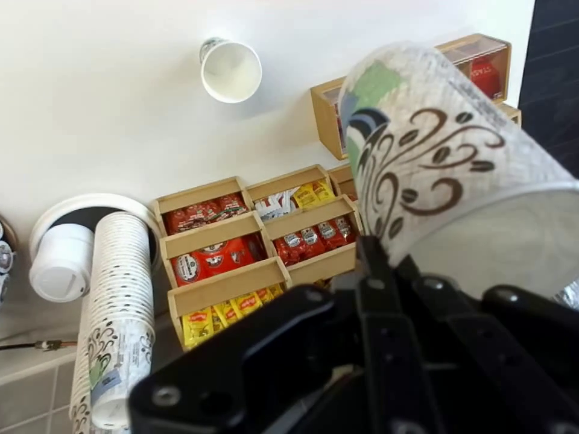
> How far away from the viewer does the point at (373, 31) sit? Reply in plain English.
Depth: 78.8 centimeters.
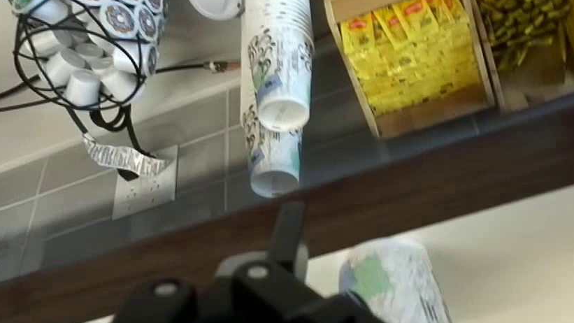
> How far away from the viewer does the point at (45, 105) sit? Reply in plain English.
Depth: 108.7 centimeters.
